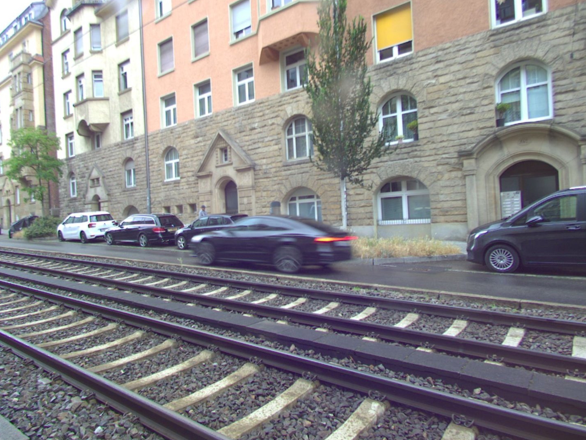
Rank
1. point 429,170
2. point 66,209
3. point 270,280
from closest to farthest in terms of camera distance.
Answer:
1. point 270,280
2. point 429,170
3. point 66,209

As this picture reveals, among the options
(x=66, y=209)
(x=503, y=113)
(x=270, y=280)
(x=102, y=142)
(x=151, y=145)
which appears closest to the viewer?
(x=270, y=280)

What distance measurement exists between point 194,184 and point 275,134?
20.3 ft

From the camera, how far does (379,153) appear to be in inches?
526

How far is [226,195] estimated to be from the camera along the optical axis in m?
22.3

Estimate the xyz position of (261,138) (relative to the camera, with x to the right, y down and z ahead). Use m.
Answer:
(-1.57, -3.86, 19.88)

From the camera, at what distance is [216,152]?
21624mm

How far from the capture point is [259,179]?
20.1m

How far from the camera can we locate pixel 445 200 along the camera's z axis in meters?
15.2

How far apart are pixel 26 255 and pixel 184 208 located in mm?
9226

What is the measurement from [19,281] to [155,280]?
3284 mm

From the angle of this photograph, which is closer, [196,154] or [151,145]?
[196,154]

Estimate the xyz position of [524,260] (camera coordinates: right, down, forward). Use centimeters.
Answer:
(512, 88, 974)

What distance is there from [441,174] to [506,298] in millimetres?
6443

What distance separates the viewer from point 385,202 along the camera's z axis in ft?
56.0

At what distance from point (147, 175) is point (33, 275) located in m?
15.7

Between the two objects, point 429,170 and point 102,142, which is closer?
point 429,170

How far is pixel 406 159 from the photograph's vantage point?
15.9m

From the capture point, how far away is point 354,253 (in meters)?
8.94

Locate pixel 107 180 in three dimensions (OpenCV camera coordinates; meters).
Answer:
(-13.36, -2.74, 28.19)

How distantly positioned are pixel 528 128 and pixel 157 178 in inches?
761

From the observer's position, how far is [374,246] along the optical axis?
9267mm

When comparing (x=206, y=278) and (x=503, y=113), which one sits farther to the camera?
(x=503, y=113)
